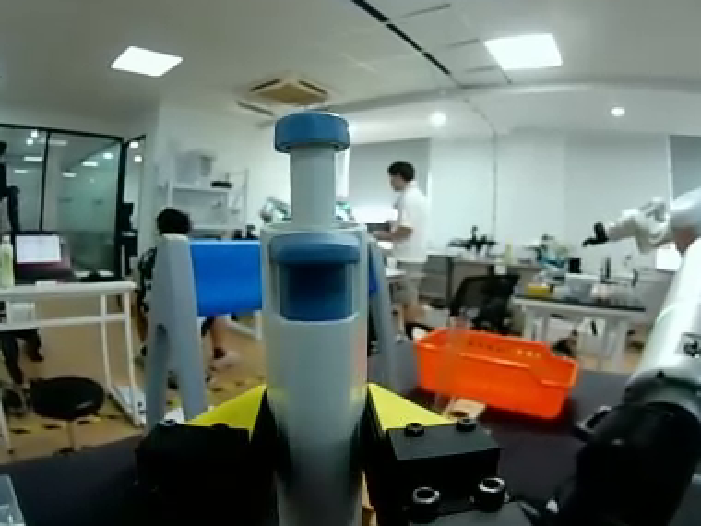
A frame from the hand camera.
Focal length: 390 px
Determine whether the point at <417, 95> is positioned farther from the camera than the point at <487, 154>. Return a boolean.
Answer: false
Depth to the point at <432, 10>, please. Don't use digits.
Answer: two hundred thirty-seven centimetres
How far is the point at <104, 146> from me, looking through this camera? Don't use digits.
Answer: four hundred eighty-nine centimetres
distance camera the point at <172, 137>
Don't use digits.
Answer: four hundred fifty centimetres
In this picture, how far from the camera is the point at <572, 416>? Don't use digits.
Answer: fifty-five centimetres
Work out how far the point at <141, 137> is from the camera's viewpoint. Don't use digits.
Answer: four hundred seventy-eight centimetres
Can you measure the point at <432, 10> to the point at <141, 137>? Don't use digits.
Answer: four hundred thirty-two centimetres
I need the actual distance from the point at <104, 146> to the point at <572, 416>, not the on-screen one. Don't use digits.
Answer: six hundred twenty-nine centimetres
